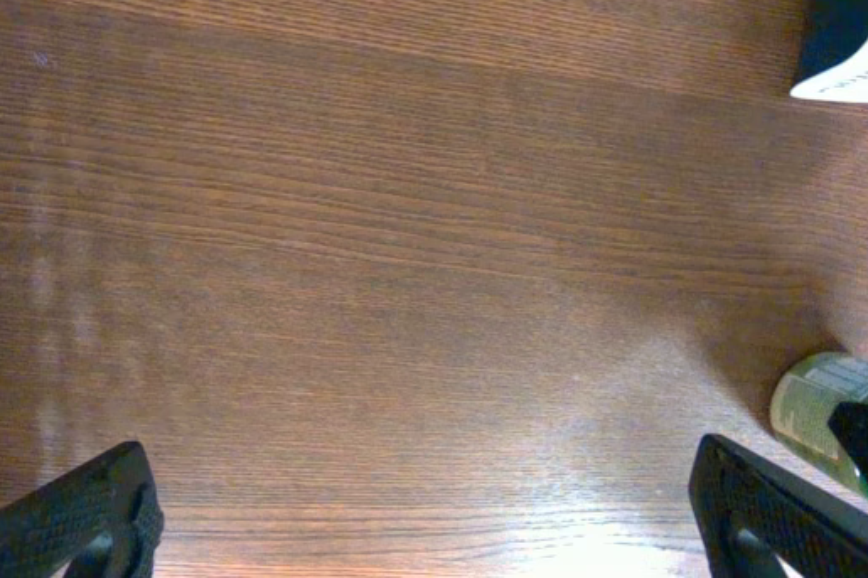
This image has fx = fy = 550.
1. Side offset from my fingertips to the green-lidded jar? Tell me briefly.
It comes to 21.9 cm to the right.
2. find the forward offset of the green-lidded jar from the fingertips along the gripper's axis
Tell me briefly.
Still 16.8 cm.
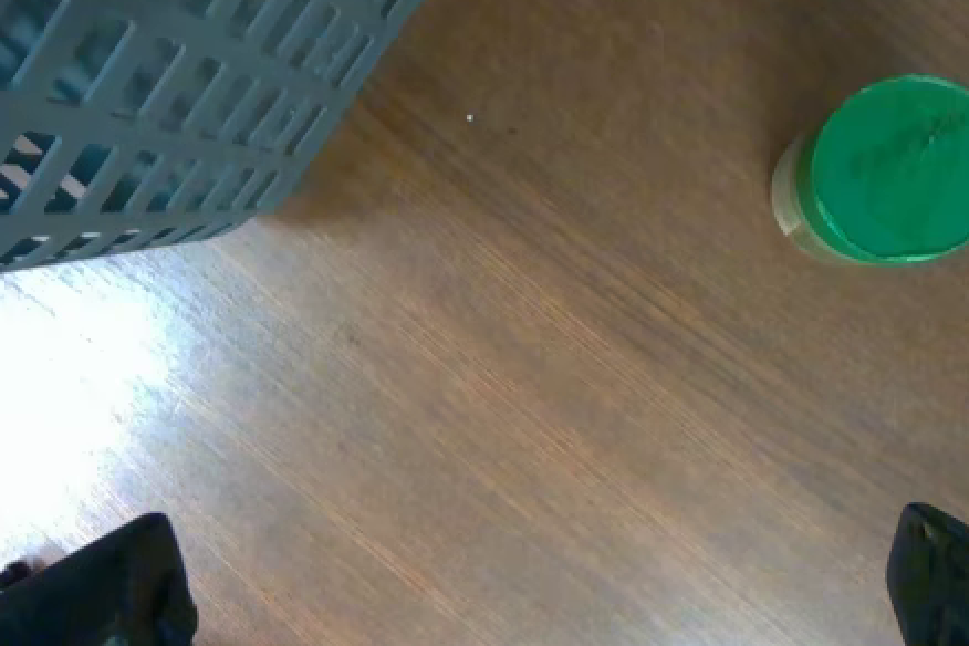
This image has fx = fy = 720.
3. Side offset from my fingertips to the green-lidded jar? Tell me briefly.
It comes to 12.1 cm to the right.
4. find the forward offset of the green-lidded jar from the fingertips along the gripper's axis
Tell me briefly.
Still 17.4 cm.
